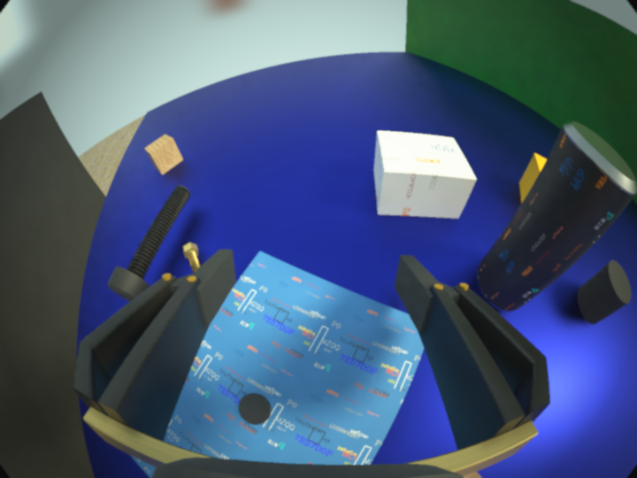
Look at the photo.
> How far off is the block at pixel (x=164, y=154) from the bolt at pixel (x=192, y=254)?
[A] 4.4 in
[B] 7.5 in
[B] 7.5 in
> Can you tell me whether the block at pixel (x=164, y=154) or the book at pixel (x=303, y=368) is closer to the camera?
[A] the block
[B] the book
[B] the book
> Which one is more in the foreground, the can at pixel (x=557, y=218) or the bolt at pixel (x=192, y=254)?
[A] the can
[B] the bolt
[A] the can
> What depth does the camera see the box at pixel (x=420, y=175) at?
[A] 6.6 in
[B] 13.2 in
[A] 6.6 in
